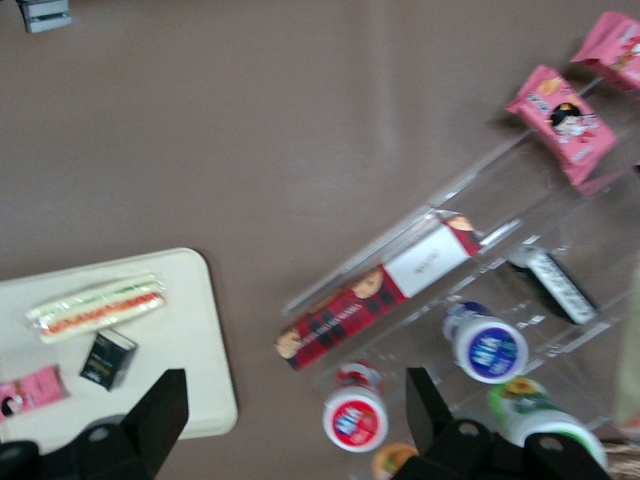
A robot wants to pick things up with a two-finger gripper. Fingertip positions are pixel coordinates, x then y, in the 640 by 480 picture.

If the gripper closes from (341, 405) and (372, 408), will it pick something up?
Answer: No

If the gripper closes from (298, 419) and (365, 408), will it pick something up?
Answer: No

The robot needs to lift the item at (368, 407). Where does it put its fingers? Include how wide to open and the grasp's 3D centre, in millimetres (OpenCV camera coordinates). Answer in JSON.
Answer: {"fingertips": [[317, 401], [397, 412]], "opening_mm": 78, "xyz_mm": [32, 161, 371]}

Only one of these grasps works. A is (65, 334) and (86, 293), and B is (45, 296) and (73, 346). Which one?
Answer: B

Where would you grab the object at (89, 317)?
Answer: [[67, 291], [84, 337]]

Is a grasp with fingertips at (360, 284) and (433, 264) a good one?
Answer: No

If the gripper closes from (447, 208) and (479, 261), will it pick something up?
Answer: No

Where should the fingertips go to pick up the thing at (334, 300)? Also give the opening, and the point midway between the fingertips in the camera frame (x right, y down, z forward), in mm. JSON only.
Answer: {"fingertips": [[356, 264], [392, 314]], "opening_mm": 68, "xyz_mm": [55, 54, 423]}

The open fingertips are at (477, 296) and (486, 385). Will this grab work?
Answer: Yes

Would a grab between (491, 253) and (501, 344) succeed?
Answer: No

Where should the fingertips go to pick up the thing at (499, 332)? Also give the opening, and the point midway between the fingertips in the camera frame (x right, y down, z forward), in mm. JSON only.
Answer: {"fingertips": [[449, 366], [515, 314]], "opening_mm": 77, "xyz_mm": [145, 93, 354]}

